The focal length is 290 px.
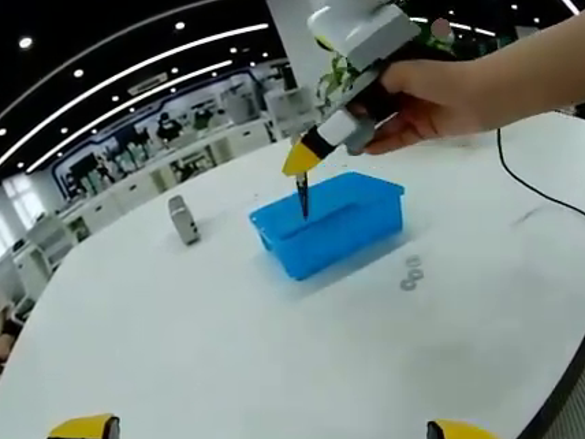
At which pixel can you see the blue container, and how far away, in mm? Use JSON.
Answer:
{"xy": [331, 226], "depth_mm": 301}

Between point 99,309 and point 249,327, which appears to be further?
point 99,309

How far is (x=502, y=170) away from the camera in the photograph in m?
0.435

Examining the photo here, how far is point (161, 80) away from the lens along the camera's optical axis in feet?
14.885

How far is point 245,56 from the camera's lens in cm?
486.9

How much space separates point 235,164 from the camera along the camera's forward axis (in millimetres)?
1019

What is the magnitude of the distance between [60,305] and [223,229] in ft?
1.388

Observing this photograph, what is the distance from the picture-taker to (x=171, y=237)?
0.563 meters

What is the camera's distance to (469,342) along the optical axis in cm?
17.8

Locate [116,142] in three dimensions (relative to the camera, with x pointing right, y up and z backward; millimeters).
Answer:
(-3241, 1633, -4641)

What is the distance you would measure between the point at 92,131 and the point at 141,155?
1.214m

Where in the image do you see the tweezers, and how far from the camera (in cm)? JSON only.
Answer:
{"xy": [304, 197], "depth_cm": 29.6}

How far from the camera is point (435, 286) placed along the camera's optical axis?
0.244 meters

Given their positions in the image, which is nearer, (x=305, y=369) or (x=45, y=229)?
(x=305, y=369)

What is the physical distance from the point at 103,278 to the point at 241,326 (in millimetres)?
420

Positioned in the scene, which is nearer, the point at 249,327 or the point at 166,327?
the point at 249,327

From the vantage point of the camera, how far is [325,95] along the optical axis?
74.2 cm

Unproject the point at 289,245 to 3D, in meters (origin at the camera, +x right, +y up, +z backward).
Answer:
(-0.003, -0.026, -0.287)

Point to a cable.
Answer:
(565, 204)

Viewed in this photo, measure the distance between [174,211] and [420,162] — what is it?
0.483 m
